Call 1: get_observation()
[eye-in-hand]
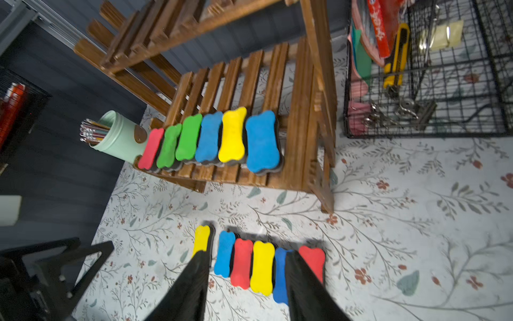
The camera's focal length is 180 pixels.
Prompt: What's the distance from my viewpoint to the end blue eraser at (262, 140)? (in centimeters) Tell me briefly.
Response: Around 20.8 centimetres.

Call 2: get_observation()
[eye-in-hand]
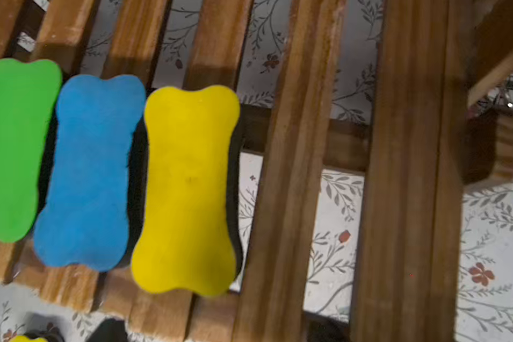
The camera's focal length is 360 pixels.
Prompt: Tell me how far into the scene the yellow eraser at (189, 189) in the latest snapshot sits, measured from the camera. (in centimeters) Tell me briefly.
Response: Maybe 13.2 centimetres.

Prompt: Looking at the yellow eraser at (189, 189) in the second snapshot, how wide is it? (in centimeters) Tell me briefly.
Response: Looks like 3.3 centimetres.

